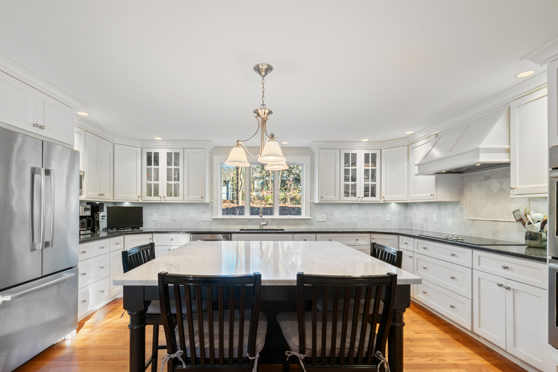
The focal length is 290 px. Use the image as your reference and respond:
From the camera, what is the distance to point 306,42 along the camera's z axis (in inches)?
77.4

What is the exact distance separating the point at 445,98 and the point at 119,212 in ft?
14.8

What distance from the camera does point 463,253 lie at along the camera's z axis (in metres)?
2.96

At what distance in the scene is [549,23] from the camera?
1840mm

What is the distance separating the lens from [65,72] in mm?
2284

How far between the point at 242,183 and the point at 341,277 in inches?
165

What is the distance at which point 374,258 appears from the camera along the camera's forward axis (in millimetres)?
2174

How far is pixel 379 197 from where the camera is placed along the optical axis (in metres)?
4.98

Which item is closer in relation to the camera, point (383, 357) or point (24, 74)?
point (383, 357)

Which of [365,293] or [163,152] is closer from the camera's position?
[365,293]

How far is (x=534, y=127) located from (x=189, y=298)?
3059 mm

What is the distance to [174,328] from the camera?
1.49 metres

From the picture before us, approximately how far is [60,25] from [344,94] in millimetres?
2302

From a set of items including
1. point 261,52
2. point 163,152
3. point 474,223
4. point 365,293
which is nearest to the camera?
point 365,293

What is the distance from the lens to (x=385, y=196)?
492cm

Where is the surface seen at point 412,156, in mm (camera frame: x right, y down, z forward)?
(2044, -439, 4617)

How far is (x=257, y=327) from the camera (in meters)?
1.40

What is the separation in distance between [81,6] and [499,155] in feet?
11.3

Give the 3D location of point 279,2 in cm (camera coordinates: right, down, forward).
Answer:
(0, -97, 158)

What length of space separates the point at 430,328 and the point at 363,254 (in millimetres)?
1606

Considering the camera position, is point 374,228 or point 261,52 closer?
point 261,52

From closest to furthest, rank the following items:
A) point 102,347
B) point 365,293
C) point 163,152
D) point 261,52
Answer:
point 365,293 → point 261,52 → point 102,347 → point 163,152

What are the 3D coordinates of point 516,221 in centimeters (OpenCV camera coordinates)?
(241, 37, 310)
